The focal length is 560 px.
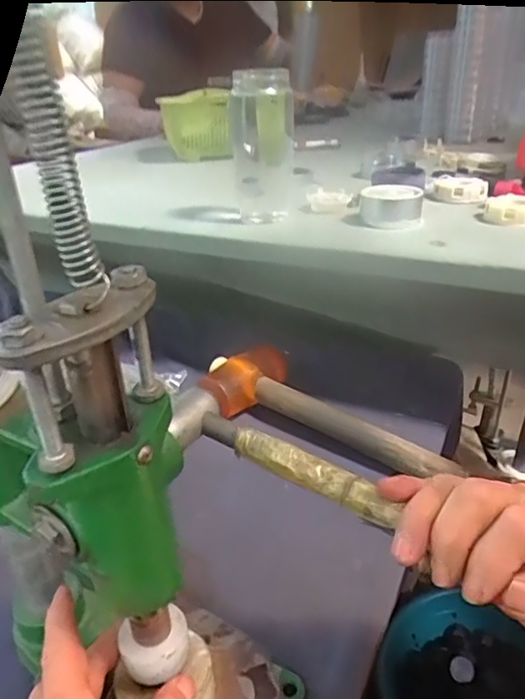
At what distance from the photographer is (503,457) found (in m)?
0.921

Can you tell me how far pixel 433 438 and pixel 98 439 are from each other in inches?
17.52

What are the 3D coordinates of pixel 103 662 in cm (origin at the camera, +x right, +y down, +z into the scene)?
(-8.9, 17.7, 31.3)

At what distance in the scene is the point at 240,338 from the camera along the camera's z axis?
785 mm

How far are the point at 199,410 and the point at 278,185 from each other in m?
0.396

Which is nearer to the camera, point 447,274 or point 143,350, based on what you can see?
point 143,350

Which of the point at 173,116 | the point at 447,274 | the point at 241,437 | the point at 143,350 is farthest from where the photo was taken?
the point at 173,116

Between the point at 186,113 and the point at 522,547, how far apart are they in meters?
0.927

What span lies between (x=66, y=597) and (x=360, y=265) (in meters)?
0.375

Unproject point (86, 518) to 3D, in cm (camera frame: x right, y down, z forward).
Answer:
(-7.8, 7.5, 24.6)

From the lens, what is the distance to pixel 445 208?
27.23 inches

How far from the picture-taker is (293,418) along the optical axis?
23.29 inches

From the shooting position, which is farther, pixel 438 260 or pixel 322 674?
pixel 438 260

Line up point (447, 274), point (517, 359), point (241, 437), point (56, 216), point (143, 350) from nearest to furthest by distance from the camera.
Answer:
1. point (56, 216)
2. point (143, 350)
3. point (241, 437)
4. point (447, 274)
5. point (517, 359)

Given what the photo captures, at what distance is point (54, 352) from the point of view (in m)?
0.197

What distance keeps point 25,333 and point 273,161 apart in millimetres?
487

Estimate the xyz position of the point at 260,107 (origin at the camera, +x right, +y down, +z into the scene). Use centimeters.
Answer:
(-0.2, -25.0, 57.5)

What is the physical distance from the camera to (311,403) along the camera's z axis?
0.578 meters

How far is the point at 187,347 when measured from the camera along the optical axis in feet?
2.689

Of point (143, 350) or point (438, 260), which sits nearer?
point (143, 350)

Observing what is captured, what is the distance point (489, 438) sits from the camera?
1001mm

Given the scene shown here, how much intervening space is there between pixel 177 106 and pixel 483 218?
0.601 m

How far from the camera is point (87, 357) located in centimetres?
22.1
